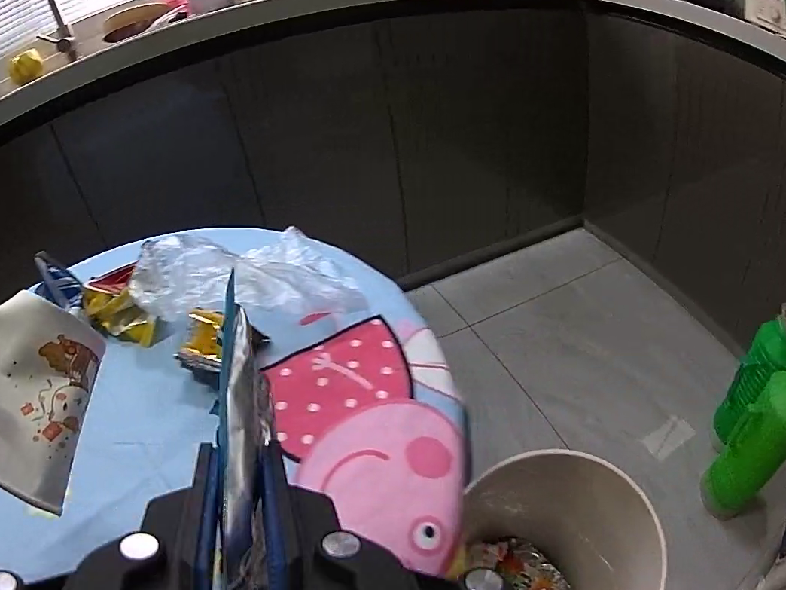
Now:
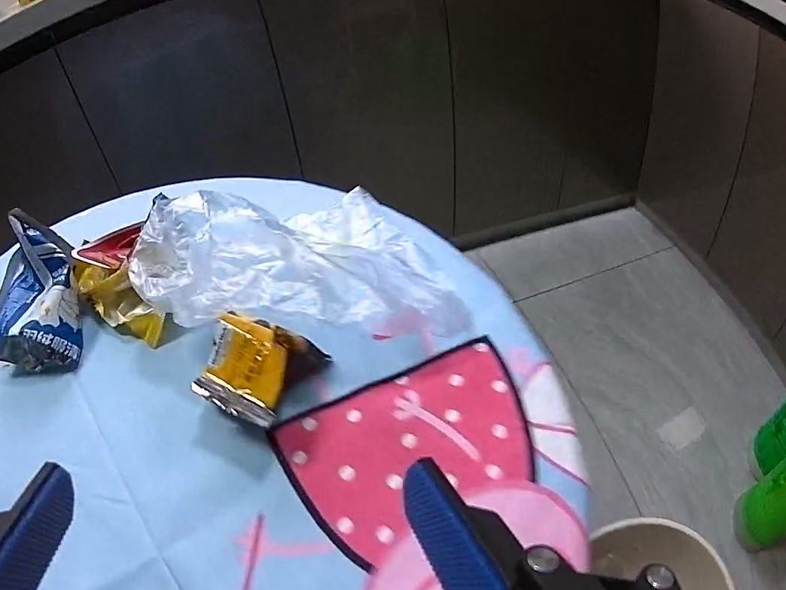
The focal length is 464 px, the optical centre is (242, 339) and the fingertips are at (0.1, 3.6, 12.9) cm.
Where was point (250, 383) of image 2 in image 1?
[213, 350]
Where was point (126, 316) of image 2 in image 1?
[127, 326]
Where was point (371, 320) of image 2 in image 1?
[290, 304]
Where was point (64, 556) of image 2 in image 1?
[88, 485]
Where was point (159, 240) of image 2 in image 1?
[150, 268]
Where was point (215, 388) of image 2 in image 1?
[190, 356]
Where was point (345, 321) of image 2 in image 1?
[272, 305]
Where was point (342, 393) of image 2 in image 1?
[278, 359]
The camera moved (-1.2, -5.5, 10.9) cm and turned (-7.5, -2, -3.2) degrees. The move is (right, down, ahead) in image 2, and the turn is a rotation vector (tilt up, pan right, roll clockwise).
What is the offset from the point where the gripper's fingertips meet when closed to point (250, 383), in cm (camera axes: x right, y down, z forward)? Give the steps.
In image 1: (213, 350)
Lens distortion: small
With the camera's turn undone = (213, 350) rotated by (7.5, 2, 3.2) degrees = (230, 288)
Parallax in y = 288 - 383 = -95 px
Pixels from centre = 288 - 339 = -51 px
Depth = (focal length × move down - pixels from centre × move ahead) / parallax = (464 × (-5.5) - (-51) × 10.9) / (-95) = (-2552 - (-555.9)) / (-95) = -1996.1 / (-95) = 21.0 cm
Right of the camera = (x - centre x) × depth / focal length = (250 - 242) × 21.0 / 464 = 0.4 cm
Down from the camera = (y - centre y) × depth / focal length = (383 - 339) × 21.0 / 464 = 2.0 cm
From the fingertips = (right, down, depth) - fingertips = (0.4, 2.0, 21.0) - (0.1, 3.6, 12.9) = (0.3, -1.6, 8.1) cm
Would the fingertips close on that exact spot? no
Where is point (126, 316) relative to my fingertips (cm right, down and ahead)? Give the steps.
In image 1: (127, 326)
Lens distortion: small
With the camera's turn undone = (127, 326) rotated by (7.5, 2, 3.2) degrees = (145, 259)
Parallax in y = 259 - 316 = -57 px
Pixels from centre = 259 - 339 = -80 px
Depth = (focal length × move down - pixels from centre × move ahead) / parallax = (464 × (-5.5) - (-80) × 10.9) / (-57) = (-2552 - (-872)) / (-57) = -1680 / (-57) = 29.5 cm
Right of the camera = (x - centre x) × depth / focal length = (126 - 242) × 29.5 / 464 = -7.4 cm
Down from the camera = (y - centre y) × depth / focal length = (316 - 339) × 29.5 / 464 = -1.5 cm
From the fingertips = (right, down, depth) - fingertips = (-7.4, -1.5, 29.5) - (0.1, 3.6, 12.9) = (-7.5, -5.1, 16.6) cm
Would the fingertips close on that exact spot? no
